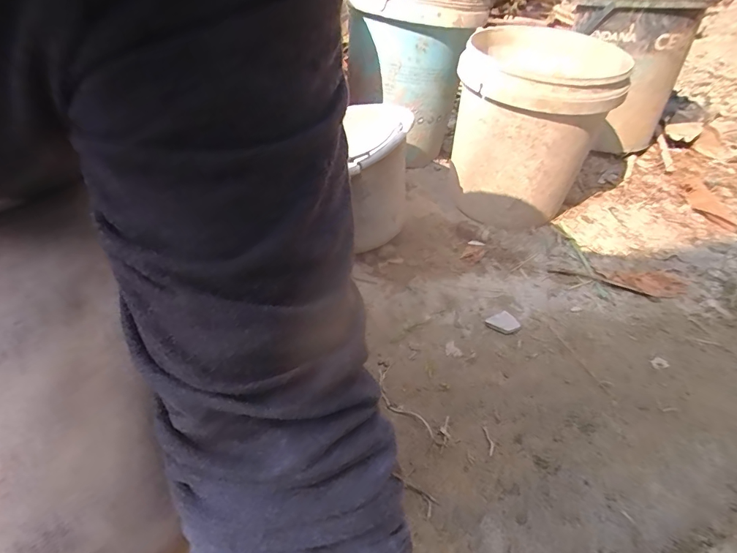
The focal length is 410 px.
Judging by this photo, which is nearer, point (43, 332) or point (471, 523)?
point (43, 332)

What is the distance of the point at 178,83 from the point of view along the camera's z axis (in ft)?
0.416

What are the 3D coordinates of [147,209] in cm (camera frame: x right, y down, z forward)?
(-7.2, -2.2, 13.4)

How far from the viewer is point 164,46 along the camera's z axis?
0.123 metres

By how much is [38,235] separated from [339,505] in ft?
0.791

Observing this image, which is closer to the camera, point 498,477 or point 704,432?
point 498,477

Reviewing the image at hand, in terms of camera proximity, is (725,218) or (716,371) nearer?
(716,371)

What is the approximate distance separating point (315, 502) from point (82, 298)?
0.162m

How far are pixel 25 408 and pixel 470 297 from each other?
25.32 inches

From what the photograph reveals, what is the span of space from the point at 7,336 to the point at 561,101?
736 mm

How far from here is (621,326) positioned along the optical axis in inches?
27.80

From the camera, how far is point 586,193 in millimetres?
1026

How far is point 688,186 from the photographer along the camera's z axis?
109.6 cm

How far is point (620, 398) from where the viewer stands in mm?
582

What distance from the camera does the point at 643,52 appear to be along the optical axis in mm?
1023

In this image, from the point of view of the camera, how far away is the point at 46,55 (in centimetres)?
12.5

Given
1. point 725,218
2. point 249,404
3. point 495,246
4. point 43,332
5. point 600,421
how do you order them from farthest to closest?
point 725,218, point 495,246, point 600,421, point 43,332, point 249,404

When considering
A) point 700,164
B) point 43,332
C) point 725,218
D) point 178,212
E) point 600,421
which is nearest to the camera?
point 178,212

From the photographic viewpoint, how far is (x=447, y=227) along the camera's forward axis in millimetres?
904

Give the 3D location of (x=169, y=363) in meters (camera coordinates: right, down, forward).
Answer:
(-0.074, 0.032, 0.154)

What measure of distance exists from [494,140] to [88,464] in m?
0.783

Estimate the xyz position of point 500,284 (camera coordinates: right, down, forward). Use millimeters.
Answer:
(246, 16, 767)
